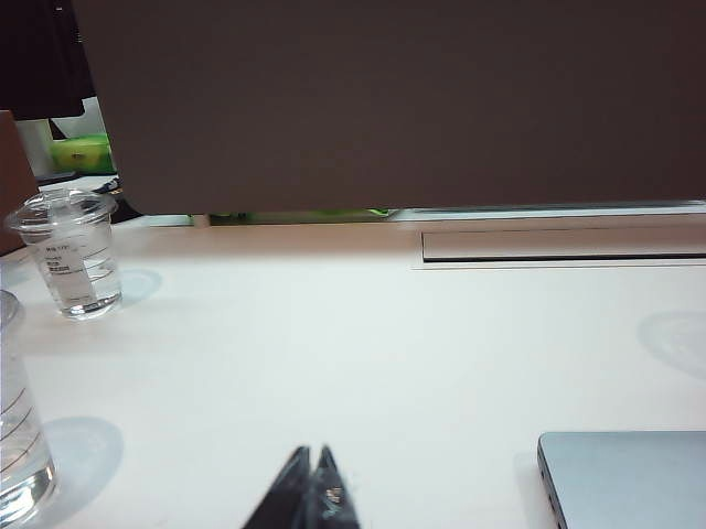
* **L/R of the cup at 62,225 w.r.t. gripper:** left
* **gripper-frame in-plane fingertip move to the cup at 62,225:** left: 260 millimetres and down: 105 millimetres
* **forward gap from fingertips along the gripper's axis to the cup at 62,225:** 341 millimetres
